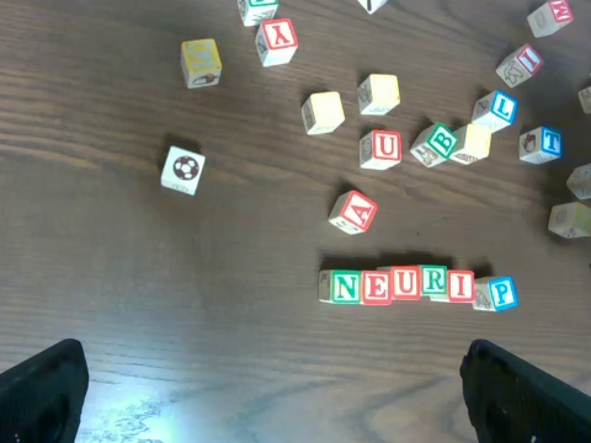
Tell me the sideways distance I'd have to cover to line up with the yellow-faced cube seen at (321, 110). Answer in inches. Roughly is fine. Roughly 2 in right for the yellow-faced cube seen at (321, 110).
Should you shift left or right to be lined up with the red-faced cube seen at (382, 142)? Right!
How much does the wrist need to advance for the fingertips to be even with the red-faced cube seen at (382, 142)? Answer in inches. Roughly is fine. 12 in in the pointing direction.
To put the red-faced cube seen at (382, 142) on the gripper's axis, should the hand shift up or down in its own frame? For pointing at the red-faced cube seen at (382, 142), the required vertical shift in the gripper's own frame is down.
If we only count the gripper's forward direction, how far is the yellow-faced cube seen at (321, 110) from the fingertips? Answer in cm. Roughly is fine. Around 31 cm to go.
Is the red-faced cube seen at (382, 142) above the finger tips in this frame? Yes.
